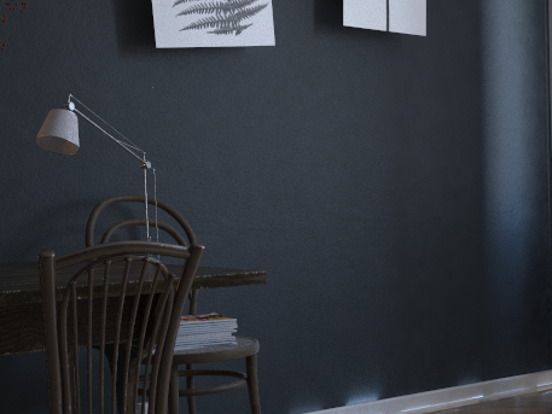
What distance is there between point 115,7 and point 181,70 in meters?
0.30

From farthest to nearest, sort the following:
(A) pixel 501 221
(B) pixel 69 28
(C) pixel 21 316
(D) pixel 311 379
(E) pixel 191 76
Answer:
(A) pixel 501 221 → (D) pixel 311 379 → (E) pixel 191 76 → (B) pixel 69 28 → (C) pixel 21 316

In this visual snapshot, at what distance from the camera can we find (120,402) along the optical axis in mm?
2687

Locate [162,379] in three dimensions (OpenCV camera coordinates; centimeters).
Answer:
(-23, 35, 215)

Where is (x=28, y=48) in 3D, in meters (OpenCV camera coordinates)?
(-0.77, -0.49, 3.49)

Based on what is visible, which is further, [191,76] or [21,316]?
[191,76]

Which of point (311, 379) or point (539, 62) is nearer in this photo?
point (311, 379)

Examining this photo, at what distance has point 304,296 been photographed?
4039 mm

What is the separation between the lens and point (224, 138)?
3863 mm

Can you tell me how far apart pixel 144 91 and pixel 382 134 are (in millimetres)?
1023

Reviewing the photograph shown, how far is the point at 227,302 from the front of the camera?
3.86 m

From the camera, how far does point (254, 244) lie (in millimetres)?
3923

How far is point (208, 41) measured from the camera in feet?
12.2

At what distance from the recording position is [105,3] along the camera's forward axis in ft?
11.9

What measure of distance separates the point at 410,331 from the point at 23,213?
165cm

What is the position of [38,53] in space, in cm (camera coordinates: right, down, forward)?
(-75, -48, 351)

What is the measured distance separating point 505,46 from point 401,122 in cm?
68

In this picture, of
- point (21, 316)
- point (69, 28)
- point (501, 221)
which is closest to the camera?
point (21, 316)

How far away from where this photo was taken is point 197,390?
315 centimetres

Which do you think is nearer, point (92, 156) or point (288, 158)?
point (92, 156)

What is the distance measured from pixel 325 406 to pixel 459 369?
0.70m

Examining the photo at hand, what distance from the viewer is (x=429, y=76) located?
4380 millimetres

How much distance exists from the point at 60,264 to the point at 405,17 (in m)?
2.53
